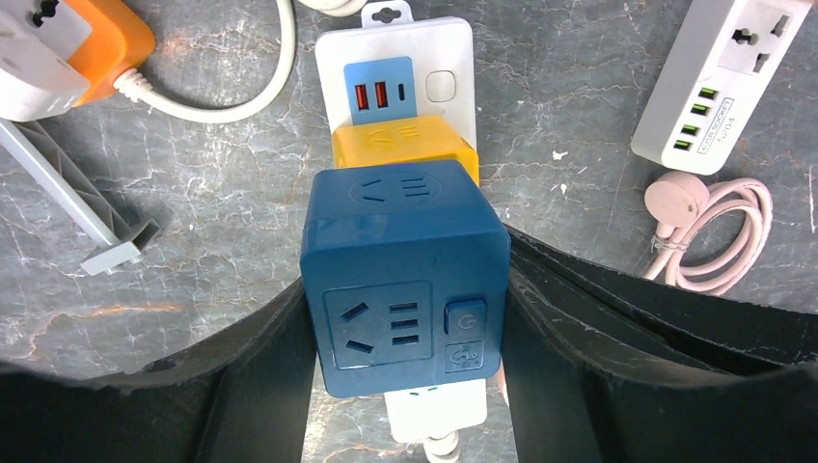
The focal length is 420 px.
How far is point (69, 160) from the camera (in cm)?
22.1
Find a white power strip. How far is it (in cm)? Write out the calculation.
Pixel: (737, 33)
Edge pixels: (671, 48), (760, 97)
Size in the image = √((760 - 671)² + (97 - 48)²) = 102 px
True size ≈ 5.9 cm
Depth = focal length · true size / size in the image = 420 · 5.9 / 102 = 24.3 cm
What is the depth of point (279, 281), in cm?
28.6
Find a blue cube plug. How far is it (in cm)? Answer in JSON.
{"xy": [407, 241], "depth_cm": 11.1}
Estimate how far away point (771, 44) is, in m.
0.233
